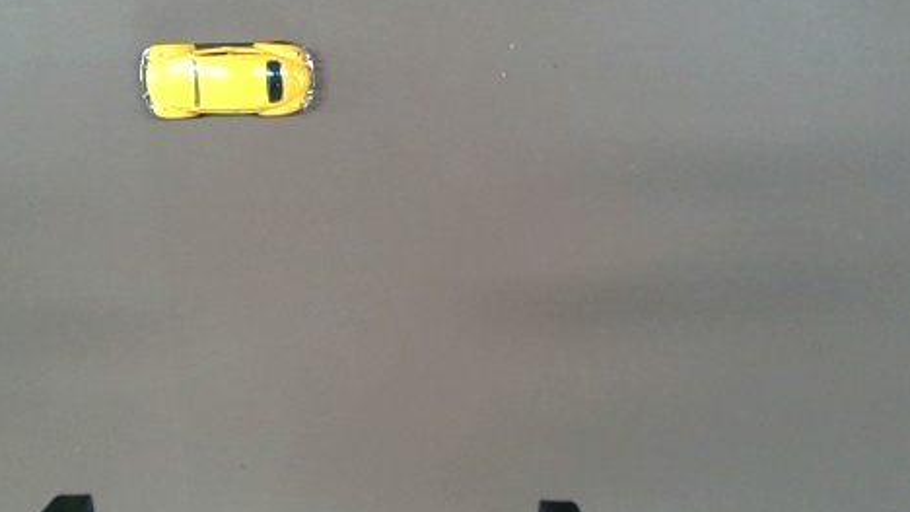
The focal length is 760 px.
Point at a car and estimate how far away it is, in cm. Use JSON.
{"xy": [228, 82], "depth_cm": 46.8}
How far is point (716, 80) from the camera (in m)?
0.496
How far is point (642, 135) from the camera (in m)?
0.506
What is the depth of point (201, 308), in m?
0.544
